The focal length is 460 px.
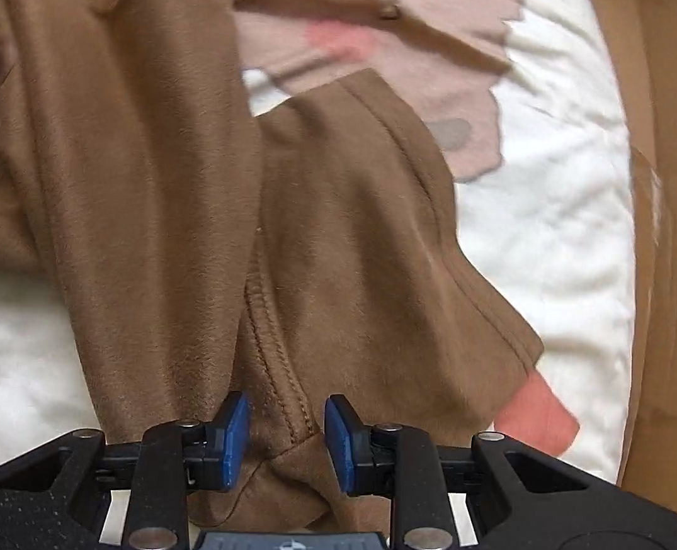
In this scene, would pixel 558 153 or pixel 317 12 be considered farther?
pixel 558 153

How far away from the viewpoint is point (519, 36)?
0.260m

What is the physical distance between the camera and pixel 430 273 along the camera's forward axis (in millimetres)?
190

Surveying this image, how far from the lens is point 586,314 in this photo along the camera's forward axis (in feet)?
0.820

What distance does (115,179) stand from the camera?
0.430 ft

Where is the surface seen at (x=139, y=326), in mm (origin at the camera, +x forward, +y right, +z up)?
(132, -59, -15)

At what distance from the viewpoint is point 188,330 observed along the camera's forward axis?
0.134m

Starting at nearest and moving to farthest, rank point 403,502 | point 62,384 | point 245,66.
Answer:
point 403,502
point 62,384
point 245,66

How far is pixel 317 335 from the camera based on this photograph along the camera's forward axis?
17.6cm

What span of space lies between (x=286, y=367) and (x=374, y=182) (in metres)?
0.078

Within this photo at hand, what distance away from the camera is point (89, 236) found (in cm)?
12.6

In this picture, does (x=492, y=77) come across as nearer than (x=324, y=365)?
No

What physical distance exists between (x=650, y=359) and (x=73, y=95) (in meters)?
0.371

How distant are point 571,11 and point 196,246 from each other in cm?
33.2

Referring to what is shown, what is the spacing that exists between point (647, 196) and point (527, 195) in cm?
17.3

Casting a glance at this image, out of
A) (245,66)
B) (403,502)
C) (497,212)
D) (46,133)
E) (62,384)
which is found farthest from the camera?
(497,212)

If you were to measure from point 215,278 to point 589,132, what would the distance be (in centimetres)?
26.5

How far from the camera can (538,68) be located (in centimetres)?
26.2

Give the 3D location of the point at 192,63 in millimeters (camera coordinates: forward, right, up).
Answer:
(130, -44, 65)

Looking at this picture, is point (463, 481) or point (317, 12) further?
point (317, 12)

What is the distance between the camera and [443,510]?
0.209ft

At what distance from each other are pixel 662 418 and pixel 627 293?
0.304 ft

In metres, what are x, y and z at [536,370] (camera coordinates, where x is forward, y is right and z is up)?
(0.234, 0.106, -0.050)
